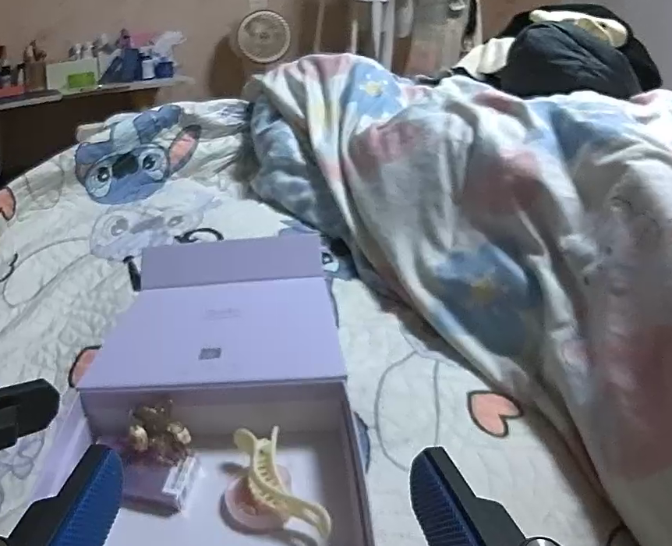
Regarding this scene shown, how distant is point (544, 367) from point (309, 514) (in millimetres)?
255

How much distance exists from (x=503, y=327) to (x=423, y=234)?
15.6 cm

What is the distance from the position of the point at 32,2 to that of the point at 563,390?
204.6 centimetres

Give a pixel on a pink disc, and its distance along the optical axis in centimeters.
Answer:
[250,512], 30.3 centimeters

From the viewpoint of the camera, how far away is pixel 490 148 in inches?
20.84

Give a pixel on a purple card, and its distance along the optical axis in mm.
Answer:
(153, 484), 310 mm

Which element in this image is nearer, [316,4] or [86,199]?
[86,199]

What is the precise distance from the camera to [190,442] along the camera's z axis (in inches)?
14.40

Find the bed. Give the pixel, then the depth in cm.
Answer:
(433, 414), 40.5 cm

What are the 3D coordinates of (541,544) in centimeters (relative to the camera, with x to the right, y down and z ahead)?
(4.1, 4.9, 7.4)

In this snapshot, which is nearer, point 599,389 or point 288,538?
point 288,538

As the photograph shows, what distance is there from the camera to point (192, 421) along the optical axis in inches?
14.35

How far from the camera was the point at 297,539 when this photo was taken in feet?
0.96

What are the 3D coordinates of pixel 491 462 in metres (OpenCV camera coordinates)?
(0.132, 0.150, 0.358)

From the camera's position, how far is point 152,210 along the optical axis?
72.8 cm

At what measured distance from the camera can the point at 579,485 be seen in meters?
0.34

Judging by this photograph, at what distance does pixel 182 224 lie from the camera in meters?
0.69

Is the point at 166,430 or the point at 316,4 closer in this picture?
the point at 166,430

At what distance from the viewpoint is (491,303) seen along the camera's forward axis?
18.62 inches

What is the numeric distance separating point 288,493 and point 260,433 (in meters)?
0.09
